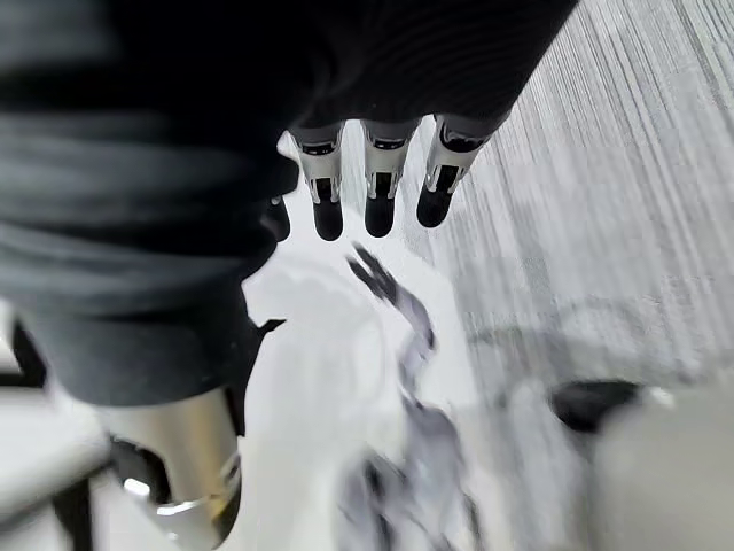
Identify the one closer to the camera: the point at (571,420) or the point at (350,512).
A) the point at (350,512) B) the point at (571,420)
A
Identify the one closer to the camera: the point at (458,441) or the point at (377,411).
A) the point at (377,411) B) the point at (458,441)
A
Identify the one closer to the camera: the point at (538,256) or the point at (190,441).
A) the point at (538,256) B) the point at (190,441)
B
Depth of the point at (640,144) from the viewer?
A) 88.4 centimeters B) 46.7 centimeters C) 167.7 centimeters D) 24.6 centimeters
B
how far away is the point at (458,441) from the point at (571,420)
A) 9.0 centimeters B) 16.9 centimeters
B
